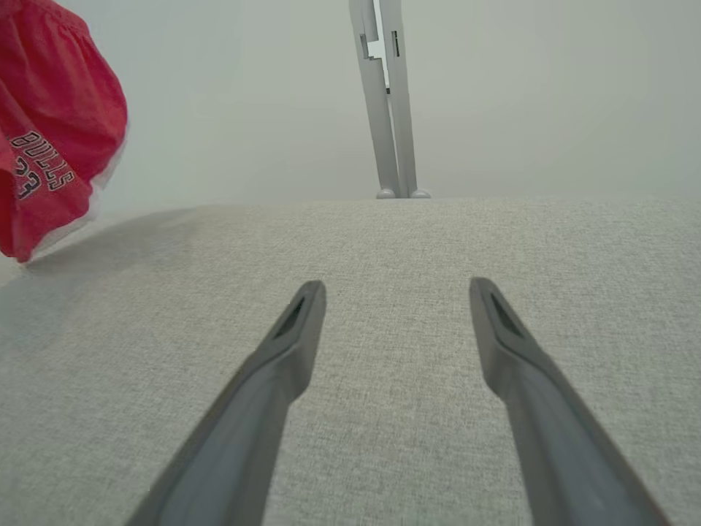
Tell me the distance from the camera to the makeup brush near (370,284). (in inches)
I can't tell, because I don't see any makeup brush.
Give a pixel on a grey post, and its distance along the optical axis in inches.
(402,117), 24.3 in
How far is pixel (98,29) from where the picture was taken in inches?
27.6 in
